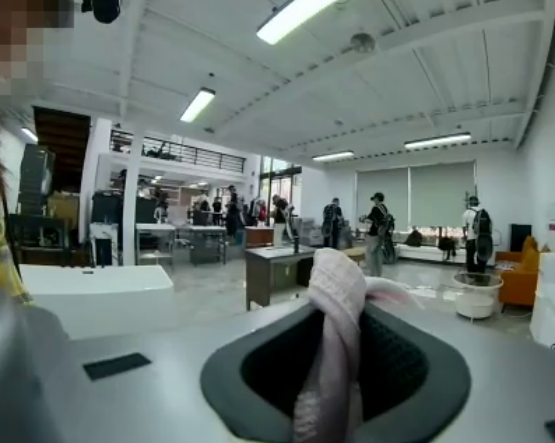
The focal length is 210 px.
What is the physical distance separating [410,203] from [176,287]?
5388 mm

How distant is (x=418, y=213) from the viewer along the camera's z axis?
180.73 inches

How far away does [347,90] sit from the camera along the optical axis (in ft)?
8.071

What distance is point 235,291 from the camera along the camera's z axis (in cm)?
329.8

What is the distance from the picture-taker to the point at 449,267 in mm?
3724

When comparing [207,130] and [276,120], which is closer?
[276,120]

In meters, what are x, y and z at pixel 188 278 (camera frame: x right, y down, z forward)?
(-1.589, 1.004, 3.804)

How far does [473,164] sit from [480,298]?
139.47 inches

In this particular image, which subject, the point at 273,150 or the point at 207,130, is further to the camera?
the point at 273,150

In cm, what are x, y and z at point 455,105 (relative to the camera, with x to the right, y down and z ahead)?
(254.4, -173.1, 212.0)

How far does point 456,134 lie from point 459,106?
18.65 inches

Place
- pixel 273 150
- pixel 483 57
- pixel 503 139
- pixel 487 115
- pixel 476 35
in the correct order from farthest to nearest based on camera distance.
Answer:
pixel 273 150 → pixel 503 139 → pixel 487 115 → pixel 483 57 → pixel 476 35

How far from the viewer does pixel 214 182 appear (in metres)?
5.712

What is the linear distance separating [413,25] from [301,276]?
9.953ft

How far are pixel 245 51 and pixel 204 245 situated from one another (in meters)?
4.108

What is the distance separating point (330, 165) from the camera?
588.8 centimetres

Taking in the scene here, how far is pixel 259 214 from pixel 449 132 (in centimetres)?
480.2

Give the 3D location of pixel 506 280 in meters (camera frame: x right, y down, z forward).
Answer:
(2.533, 0.798, 1.509)

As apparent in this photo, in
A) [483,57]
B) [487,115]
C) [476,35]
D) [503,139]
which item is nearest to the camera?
[476,35]

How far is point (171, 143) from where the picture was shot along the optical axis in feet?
17.212

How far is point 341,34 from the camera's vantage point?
1494 millimetres

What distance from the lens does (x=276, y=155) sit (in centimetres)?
551.1

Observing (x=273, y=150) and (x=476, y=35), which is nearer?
(x=476, y=35)
